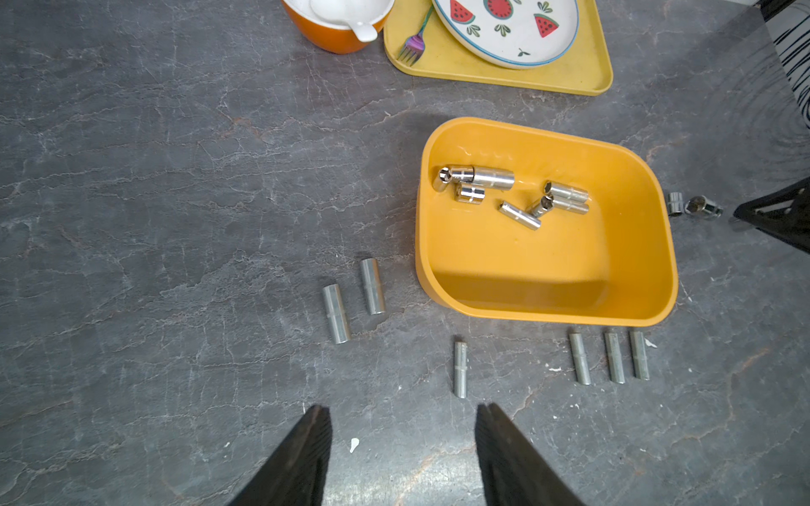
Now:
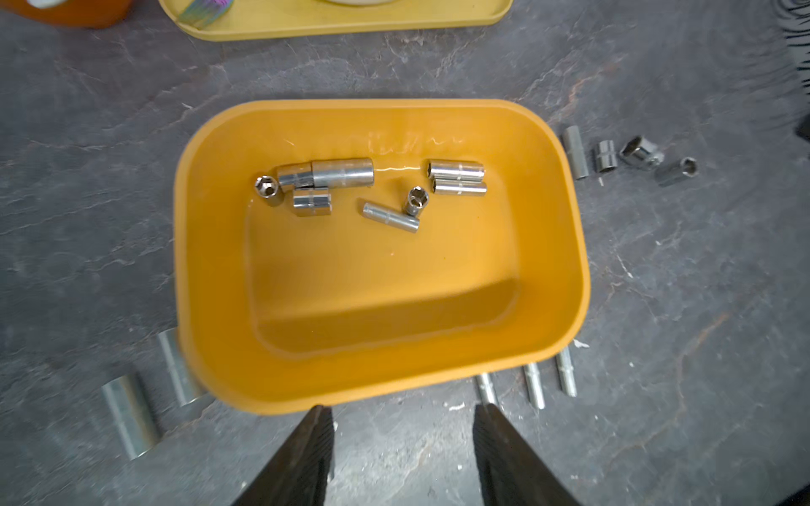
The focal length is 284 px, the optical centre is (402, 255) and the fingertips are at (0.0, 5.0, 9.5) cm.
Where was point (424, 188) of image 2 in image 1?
[548, 198]
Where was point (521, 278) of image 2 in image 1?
[610, 280]
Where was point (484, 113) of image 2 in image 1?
[600, 152]
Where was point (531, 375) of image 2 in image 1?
[614, 356]
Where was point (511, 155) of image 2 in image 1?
[610, 187]
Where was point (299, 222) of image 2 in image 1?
[455, 205]
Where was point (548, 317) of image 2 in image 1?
[639, 305]
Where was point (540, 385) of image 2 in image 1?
[622, 363]
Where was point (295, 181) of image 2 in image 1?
[461, 176]
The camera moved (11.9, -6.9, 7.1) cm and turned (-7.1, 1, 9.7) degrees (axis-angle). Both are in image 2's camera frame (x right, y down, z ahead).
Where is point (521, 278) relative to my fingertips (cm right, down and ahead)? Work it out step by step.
In image 1: (610, 280)
Lens distortion: small
Without the rotation = (610, 280) rotated by (7.1, -1, -9.7) degrees = (602, 210)
Parallax in x = 602 − 521 = 81 px
Pixels from centre = 602 − 402 = 200 px
Depth = (focal length × move right − pixels from centre × move ahead) / parallax = (284 × 11.9 − 200 × 7.1) / 81 = (3379.6 − 1420) / 81 = 1959.6 / 81 = 24.2 cm
Right of the camera ≈ 10.2 cm
Down from the camera ≈ 1.8 cm
Offset = (right, down, depth) − fingertips = (10.2, 1.8, 24.2) − (0.0, 5.0, 9.5) = (10.2, -3.2, 14.7) cm
Is that point where the fingertips would close? no
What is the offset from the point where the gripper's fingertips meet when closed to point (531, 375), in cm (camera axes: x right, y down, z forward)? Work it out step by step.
In image 1: (614, 356)
Lens distortion: small
Without the rotation = (614, 356) rotated by (7.1, -1, -9.7) degrees = (611, 282)
Parallax in y = 282 − 375 = -93 px
Pixels from centre = 282 − 255 = 27 px
Depth = (focal length × move down − pixels from centre × move ahead) / parallax = (284 × (-6.9) − 27 × 7.1) / (-93) = (-1959.6 − 191.7) / (-93) = -2151.3 / (-93) = 23.1 cm
Right of the camera ≈ 10.6 cm
Down from the camera ≈ 9.2 cm
Offset = (right, down, depth) − fingertips = (10.6, 9.2, 23.1) − (0.0, 5.0, 9.5) = (10.6, 4.2, 13.6) cm
Is that point where the fingertips would close? no
